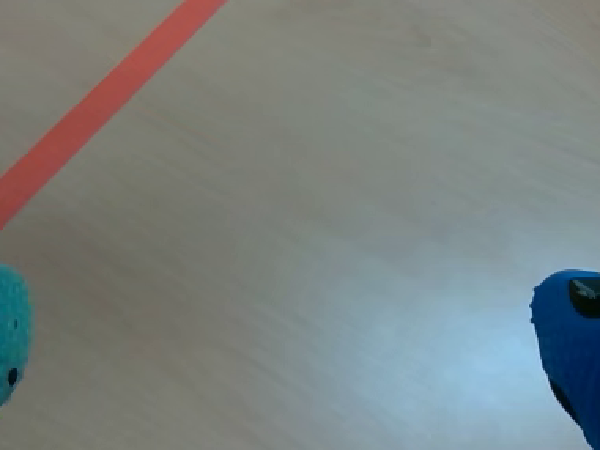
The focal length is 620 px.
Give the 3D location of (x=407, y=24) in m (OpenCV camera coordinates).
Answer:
(0.068, -0.126, 0.396)

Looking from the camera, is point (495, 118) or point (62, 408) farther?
point (495, 118)

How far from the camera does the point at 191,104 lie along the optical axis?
0.358m

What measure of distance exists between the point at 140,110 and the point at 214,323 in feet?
0.433

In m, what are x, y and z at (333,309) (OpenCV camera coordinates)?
(0.016, 0.042, 0.301)

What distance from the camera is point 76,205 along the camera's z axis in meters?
0.324

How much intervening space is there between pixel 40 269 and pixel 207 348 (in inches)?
3.63

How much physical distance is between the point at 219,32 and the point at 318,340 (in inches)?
8.01

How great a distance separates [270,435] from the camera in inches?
10.66

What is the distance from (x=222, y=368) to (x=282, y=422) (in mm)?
37

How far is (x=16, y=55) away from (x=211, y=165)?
0.442 ft

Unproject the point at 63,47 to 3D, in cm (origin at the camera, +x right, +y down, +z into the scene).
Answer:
(-13.7, -10.2, 37.5)

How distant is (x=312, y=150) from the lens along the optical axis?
1.134 feet

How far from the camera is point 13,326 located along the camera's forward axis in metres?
0.105

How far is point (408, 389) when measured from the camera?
0.284 m

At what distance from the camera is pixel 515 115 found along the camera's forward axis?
1.202 feet

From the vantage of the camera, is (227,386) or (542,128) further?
(542,128)

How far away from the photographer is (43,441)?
0.872ft

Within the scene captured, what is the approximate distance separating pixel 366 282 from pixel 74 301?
0.142 metres

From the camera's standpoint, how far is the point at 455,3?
0.408 m
